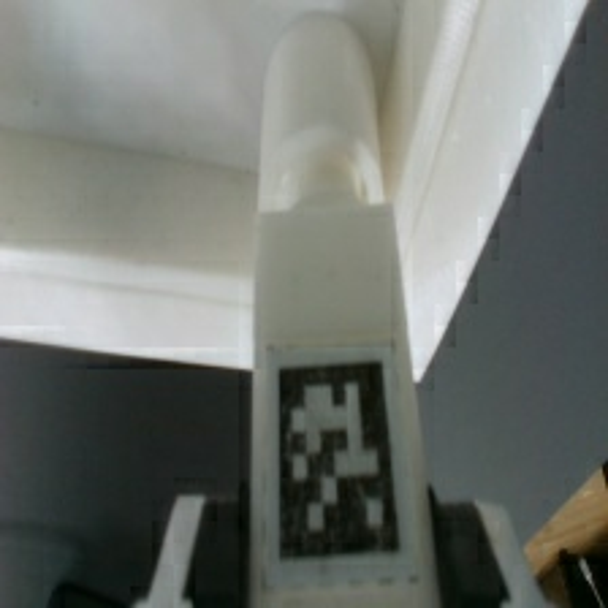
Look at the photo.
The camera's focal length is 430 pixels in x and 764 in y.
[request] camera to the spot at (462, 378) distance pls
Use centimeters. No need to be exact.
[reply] Close to 21 centimeters.
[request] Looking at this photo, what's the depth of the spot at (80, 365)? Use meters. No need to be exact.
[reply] Close to 0.20 meters.
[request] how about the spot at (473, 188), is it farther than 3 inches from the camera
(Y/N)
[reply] Y
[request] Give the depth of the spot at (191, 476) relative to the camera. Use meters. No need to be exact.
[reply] Somewhere near 0.25 meters.
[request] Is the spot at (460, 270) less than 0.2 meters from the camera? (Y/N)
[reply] Y
